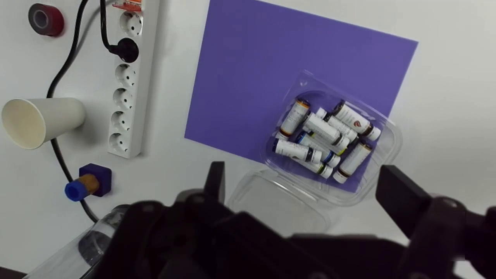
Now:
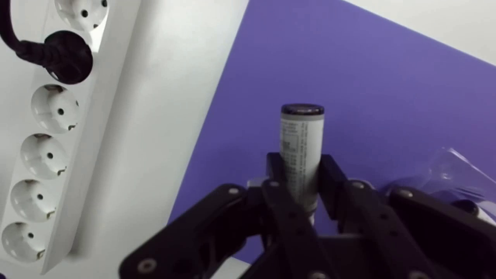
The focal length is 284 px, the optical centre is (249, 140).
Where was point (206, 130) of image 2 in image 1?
[197, 80]
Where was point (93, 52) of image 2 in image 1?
[138, 46]
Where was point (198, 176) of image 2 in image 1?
[197, 106]
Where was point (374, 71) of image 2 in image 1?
[279, 37]
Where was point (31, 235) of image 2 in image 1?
[121, 142]
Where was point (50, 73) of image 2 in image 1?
[121, 58]
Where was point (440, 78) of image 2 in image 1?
[315, 36]
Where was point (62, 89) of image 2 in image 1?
[127, 65]
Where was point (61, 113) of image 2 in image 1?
[128, 78]
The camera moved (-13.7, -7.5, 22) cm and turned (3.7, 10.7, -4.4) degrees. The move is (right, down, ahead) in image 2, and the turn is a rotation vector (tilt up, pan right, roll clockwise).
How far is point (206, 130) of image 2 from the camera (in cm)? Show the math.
Same point in image 1: (197, 80)
Lens distortion: small
With the camera's turn undone = (197, 80) rotated by (-3.7, -10.7, 4.4) degrees = (145, 90)
Shift in x = 145 - 206 = -61 px
Pixels from centre = 145 - 249 = -104 px
Depth = (focal length * move right - pixels from centre * move ahead) / shift = (284 * (-13.7) - (-104) * 22) / (-61) = (-3890.8 - (-2288)) / (-61) = -1602.8 / (-61) = 26.3 cm
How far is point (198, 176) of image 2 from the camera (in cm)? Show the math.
Same point in image 1: (197, 106)
Lens distortion: small
With the camera's turn undone = (197, 106) rotated by (-3.7, -10.7, 4.4) degrees = (142, 117)
Shift in y = 117 - 176 = -59 px
Pixels from centre = 117 - 140 = -23 px
Depth = (focal length * move down - pixels from centre * move ahead) / shift = (284 * (-7.5) - (-23) * 22) / (-59) = (-2130 - (-506)) / (-59) = -1624 / (-59) = 27.5 cm
